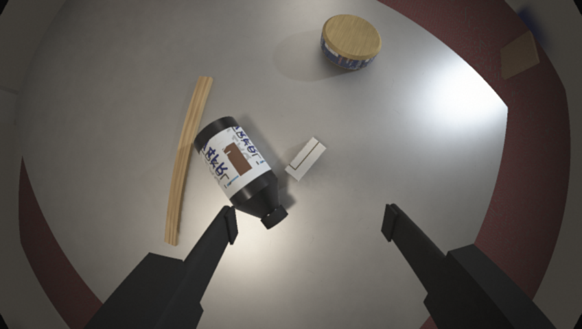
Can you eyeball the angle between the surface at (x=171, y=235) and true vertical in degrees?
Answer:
about 90 deg
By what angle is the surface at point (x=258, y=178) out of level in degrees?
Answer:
about 33 deg
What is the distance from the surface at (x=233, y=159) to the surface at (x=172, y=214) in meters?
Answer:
about 0.14 m
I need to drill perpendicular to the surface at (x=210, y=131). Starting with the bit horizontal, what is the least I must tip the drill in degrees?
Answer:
about 85 deg
